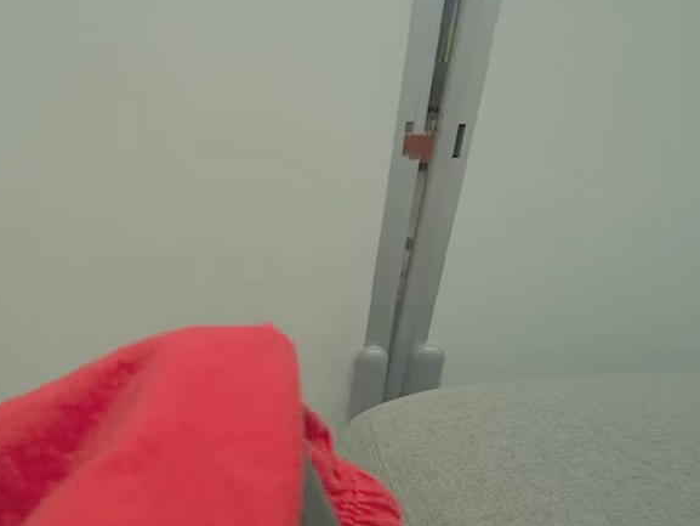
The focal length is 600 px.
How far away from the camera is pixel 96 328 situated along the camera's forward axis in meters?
0.600

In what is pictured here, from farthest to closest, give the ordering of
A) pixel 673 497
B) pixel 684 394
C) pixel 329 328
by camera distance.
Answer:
pixel 329 328
pixel 684 394
pixel 673 497

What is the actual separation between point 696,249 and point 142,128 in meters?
0.614

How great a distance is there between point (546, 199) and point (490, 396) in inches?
12.44

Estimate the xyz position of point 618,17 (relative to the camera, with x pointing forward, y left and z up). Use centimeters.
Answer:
(64.4, -24.6, 23.0)

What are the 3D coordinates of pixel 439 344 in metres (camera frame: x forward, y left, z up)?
(0.716, -0.099, -0.094)

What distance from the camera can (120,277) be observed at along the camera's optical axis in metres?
0.590

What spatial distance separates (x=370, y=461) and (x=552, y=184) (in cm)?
40.3

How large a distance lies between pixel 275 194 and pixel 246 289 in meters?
0.107

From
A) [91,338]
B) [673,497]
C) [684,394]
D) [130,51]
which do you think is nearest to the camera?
[673,497]

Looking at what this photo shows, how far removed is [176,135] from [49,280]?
20.2 centimetres

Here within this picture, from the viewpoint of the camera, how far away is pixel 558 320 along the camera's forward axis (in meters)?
0.743

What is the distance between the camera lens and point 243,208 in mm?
605

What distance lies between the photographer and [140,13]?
515 millimetres

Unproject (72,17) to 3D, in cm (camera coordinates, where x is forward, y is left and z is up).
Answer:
(49.6, 24.3, 22.2)

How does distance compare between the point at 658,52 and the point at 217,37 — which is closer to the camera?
the point at 217,37

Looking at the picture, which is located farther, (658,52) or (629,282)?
(629,282)

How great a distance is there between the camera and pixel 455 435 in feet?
1.291

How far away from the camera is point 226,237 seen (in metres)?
0.609

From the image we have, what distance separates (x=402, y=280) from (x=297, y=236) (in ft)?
0.436

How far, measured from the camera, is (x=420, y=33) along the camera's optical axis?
0.603 meters

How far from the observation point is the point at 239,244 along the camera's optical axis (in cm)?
61.5

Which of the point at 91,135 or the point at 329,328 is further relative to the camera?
the point at 329,328
